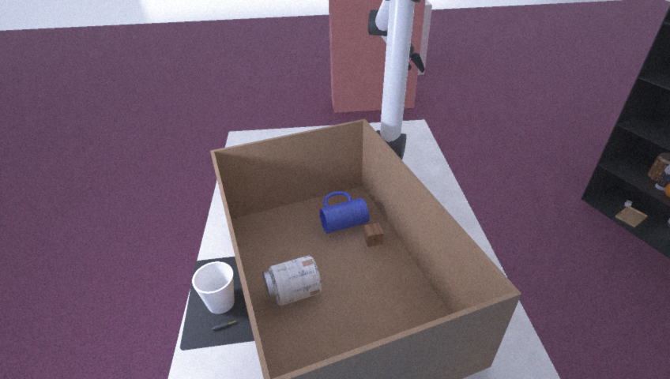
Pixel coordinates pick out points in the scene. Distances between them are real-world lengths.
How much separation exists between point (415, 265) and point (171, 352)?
1.015m

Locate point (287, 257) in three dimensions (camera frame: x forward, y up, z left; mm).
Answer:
(979, -165, 114)

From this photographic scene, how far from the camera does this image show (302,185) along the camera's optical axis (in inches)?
43.72

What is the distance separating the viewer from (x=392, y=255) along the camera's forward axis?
0.977 metres

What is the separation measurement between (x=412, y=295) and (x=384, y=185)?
284mm

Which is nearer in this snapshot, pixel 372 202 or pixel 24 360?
pixel 372 202

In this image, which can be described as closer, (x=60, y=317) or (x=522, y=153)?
(x=60, y=317)

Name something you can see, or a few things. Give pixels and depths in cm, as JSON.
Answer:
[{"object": "mug", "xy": [343, 213], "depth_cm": 101.0}, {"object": "cube", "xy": [373, 234], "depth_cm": 97.8}, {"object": "cup", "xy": [212, 282], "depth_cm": 88.2}, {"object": "jar", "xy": [291, 281], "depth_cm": 82.8}]

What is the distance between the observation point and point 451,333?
2.020ft

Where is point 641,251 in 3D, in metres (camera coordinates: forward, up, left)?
(1.780, -0.273, -1.347)

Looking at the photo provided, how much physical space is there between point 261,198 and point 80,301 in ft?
3.594

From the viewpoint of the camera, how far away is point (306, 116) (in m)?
2.827

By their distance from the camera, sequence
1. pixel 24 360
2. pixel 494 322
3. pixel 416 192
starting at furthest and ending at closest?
pixel 24 360, pixel 416 192, pixel 494 322

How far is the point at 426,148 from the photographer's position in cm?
134.5

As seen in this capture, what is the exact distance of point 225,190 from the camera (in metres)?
1.034

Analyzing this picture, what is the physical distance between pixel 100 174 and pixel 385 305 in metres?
2.101

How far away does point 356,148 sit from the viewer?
1.102 m

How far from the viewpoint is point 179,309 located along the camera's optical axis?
1601 millimetres
